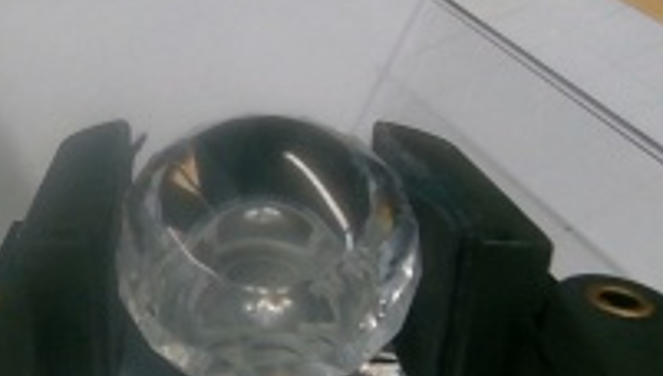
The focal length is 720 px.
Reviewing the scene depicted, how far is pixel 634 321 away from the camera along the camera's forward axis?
0.072 m

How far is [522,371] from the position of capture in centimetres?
8.1

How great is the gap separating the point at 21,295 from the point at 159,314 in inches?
0.62

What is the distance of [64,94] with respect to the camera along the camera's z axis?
33.8 centimetres

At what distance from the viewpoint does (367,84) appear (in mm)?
364

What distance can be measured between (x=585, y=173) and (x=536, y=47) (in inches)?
6.99

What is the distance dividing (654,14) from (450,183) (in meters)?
0.420

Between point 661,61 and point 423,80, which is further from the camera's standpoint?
point 661,61

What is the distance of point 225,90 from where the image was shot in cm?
35.1

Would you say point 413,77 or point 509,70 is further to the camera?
point 413,77

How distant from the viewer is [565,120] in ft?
0.764

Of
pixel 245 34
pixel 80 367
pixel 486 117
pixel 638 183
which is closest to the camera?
pixel 80 367

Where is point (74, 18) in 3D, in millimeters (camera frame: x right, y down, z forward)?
(-143, -95, 379)

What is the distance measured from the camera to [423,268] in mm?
86

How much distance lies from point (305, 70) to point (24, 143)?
0.471ft

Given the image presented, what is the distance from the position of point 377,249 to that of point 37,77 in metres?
0.311

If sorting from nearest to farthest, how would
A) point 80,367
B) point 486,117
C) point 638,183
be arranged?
point 80,367 < point 638,183 < point 486,117

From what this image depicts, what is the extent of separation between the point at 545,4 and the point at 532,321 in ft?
1.232

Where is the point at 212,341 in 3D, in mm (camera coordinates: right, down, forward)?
(-13, 16, 76)

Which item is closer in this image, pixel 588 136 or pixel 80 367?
pixel 80 367

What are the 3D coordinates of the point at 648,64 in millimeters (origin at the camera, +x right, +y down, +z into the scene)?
(155, -63, 394)

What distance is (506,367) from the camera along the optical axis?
8.3 centimetres

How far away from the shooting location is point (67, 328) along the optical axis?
0.233 feet
